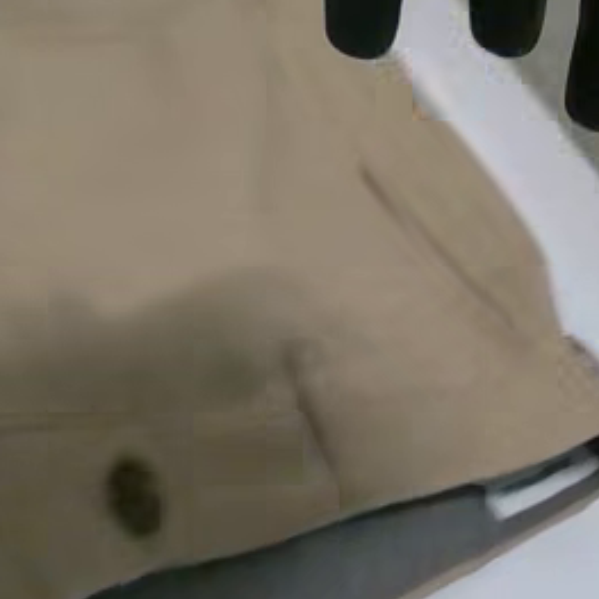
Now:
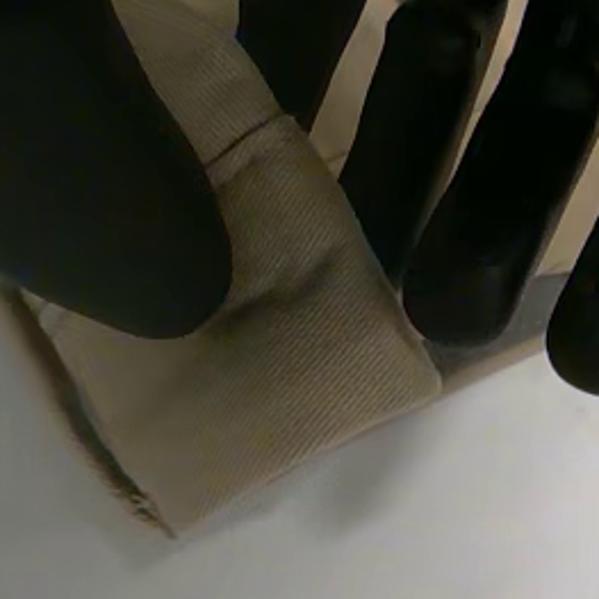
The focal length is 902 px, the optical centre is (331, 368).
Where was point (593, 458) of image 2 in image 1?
out of view
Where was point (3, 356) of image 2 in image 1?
out of view
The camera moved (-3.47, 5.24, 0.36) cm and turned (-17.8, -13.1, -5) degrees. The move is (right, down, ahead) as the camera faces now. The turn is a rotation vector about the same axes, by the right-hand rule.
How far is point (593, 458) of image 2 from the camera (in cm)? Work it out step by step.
In image 1: out of view, so can't triangulate
Depth by eye: about 20.9 cm
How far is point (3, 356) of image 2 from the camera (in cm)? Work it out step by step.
In image 1: out of view, so can't triangulate
Depth by eye: about 15.0 cm
